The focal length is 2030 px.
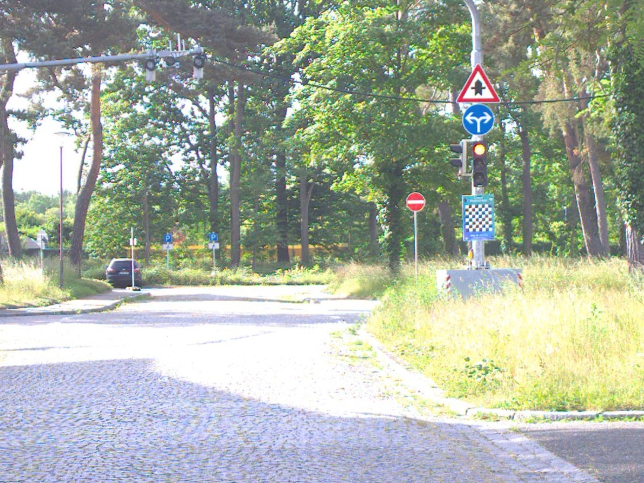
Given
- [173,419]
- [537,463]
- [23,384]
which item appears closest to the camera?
[537,463]

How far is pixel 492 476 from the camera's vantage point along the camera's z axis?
13.9 meters

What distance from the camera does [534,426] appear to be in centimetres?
1854

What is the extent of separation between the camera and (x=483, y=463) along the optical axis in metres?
14.8

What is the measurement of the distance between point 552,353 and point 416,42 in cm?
4684

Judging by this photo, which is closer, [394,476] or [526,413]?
[394,476]

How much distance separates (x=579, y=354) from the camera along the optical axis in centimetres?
2005

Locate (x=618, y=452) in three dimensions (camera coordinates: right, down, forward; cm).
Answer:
(224, 159, 1542)

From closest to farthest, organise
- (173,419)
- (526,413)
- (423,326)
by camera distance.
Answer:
1. (173,419)
2. (526,413)
3. (423,326)

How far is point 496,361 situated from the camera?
21.7 meters

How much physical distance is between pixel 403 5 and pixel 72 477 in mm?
55863

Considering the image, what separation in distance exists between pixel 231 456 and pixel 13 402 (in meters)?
6.51

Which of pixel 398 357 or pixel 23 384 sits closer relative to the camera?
pixel 23 384

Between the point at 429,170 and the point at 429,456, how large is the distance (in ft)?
176

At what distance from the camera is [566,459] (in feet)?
50.1

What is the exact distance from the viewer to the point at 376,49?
6676cm

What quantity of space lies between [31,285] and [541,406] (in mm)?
42469

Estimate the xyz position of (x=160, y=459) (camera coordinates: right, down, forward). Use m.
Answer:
(-1.16, 1.55, 14.53)

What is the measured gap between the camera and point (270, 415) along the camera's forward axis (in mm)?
18435

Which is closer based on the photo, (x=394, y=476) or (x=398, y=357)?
(x=394, y=476)

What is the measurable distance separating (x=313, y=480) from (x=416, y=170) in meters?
55.9

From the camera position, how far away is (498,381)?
2121 centimetres

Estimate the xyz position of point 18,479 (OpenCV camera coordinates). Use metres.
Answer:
(-2.02, 1.57, 13.46)
